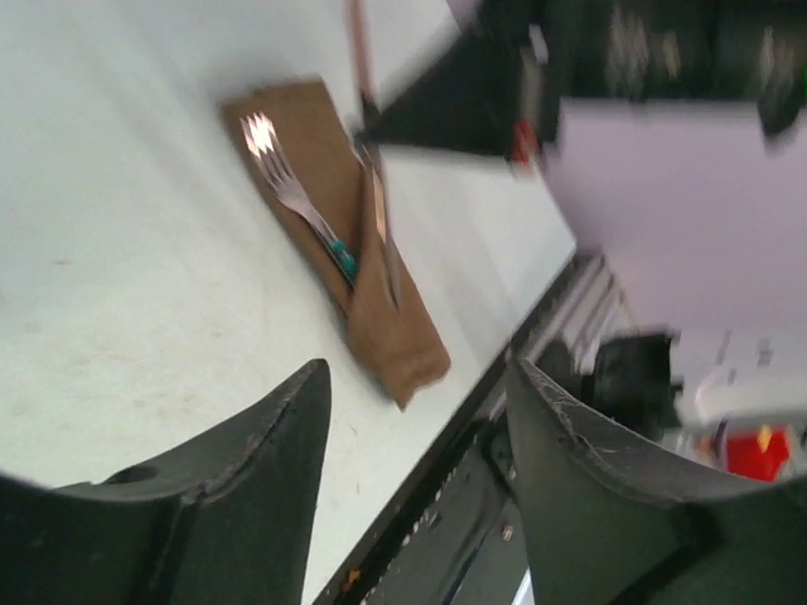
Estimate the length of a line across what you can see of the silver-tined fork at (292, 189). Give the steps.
True size ≈ 13.7 cm
Endpoints: (248, 117), (351, 285)
Apparent size = √((351 - 248)² + (285 - 117)²) = 197 px
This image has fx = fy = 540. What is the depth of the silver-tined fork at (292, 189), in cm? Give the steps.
Depth = focal length × true size / apparent size = 540 × 13.7 / 197 = 37.6 cm
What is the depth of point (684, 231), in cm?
70.6
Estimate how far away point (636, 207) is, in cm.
72.2
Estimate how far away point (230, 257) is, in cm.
35.3
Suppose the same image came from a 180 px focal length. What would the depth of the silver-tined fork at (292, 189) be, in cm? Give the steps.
Depth = focal length × true size / apparent size = 180 × 13.7 / 197 = 12.5 cm
